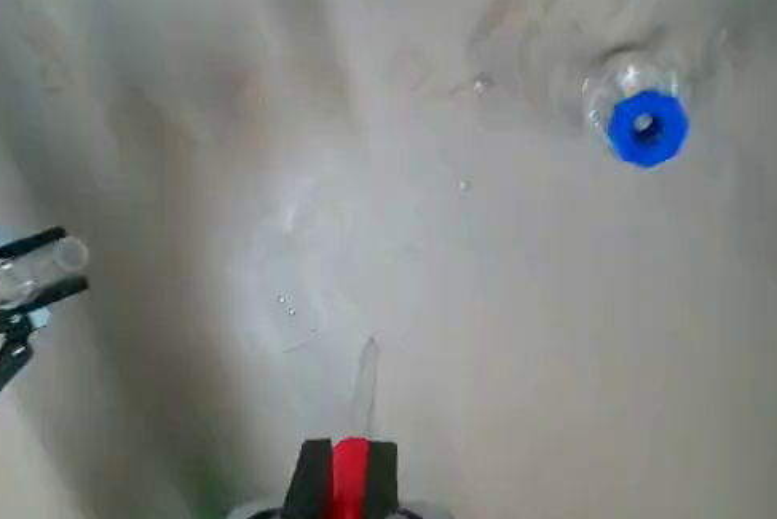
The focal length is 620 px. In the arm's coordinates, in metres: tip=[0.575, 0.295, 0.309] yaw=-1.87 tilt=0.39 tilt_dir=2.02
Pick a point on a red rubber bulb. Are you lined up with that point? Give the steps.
Red rubber bulb: at (348, 499)
Where the gripper would land: (502, 174)
Offset right in the image: about 0.005 m, after correcting for the viewing angle (in raw pixels, the point is left of the landing spot)
Offset up in the image: about 0.006 m, after correcting for the viewing angle (in raw pixels, the point is below the landing spot)
Image right, in the arm's axes = (cos(yaw), sin(yaw)) = (cos(-1.87), sin(-1.87)) = (-0.295, -0.956)
Image up, in the arm's axes = (-sin(yaw), cos(yaw)) = (0.956, -0.295)
Move = offset right * image right + offset up * image up = 0.005 * (-0.295, -0.956) + 0.006 * (0.956, -0.295) = (0.004, -0.007) m
Goal = tip + move = (0.575, 0.295) + (0.004, -0.007) = (0.579, 0.288) m
Length of the move = sqrt(0.004^2 + (-0.007)^2) = 0.008 m
Lined up (within 0.02 m)? 0.008 < 0.02, so yes
